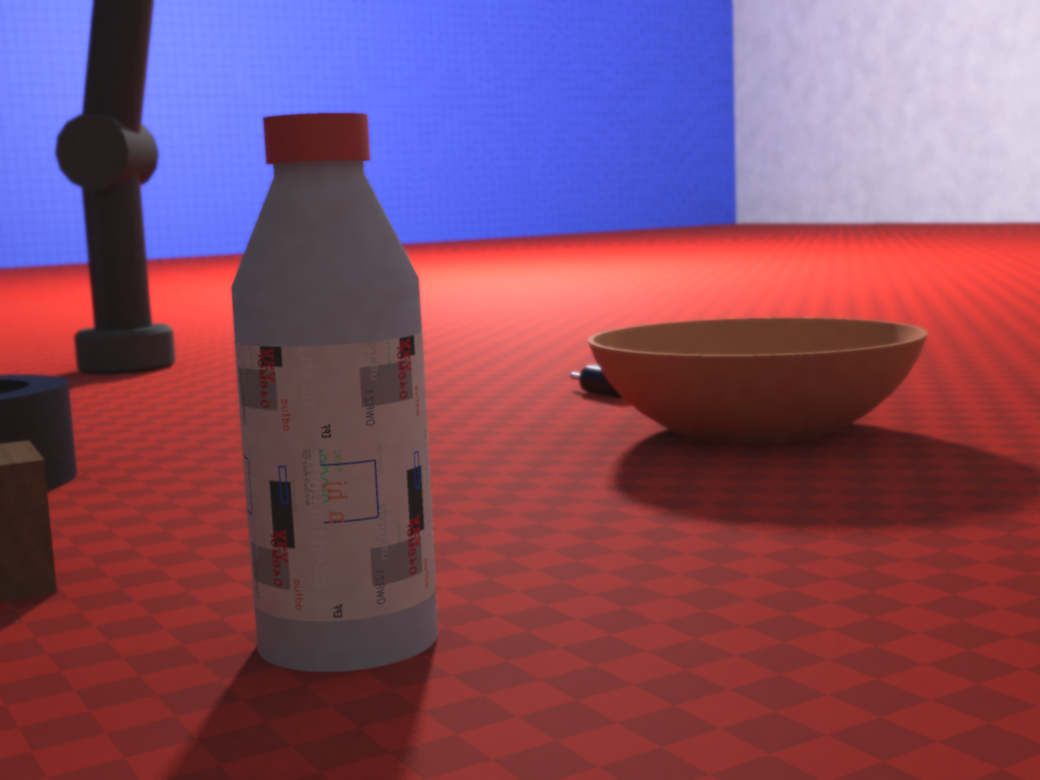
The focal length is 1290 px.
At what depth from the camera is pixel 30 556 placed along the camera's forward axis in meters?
0.452

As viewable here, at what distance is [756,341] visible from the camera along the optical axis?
2.557 ft

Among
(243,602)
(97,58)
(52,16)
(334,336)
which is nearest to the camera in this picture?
(334,336)

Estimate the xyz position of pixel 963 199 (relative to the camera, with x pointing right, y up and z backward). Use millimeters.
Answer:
(1267, 544, -3699)

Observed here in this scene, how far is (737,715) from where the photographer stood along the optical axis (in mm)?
327

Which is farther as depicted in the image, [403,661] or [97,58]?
[97,58]

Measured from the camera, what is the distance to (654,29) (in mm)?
4277

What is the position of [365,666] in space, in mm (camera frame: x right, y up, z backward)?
(-44, -79, -370)

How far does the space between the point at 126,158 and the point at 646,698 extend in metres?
0.821

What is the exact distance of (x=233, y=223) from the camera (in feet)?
11.847

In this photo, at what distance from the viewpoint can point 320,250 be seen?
356mm

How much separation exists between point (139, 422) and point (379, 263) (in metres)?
0.500

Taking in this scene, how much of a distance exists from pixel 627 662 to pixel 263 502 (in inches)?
4.45

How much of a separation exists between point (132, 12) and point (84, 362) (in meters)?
0.284

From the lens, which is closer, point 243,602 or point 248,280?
point 248,280

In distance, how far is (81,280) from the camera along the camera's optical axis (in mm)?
2547

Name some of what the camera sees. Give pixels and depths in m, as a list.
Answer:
- bottle (333, 411): 0.358 m

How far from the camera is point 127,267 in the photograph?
1.064m
